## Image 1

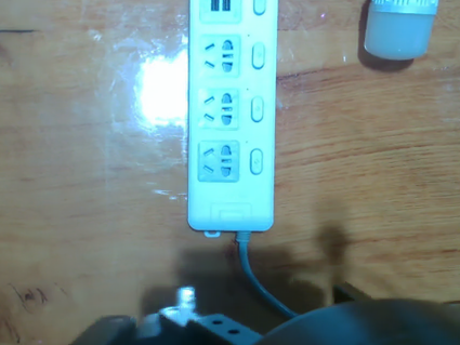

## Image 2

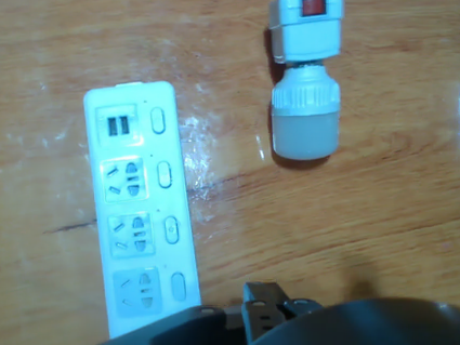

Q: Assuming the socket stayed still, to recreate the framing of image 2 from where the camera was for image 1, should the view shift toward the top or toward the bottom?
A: toward the top
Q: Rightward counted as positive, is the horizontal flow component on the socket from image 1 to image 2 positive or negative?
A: negative
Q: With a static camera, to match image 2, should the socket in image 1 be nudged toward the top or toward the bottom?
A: toward the bottom
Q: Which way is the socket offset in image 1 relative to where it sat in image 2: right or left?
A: right
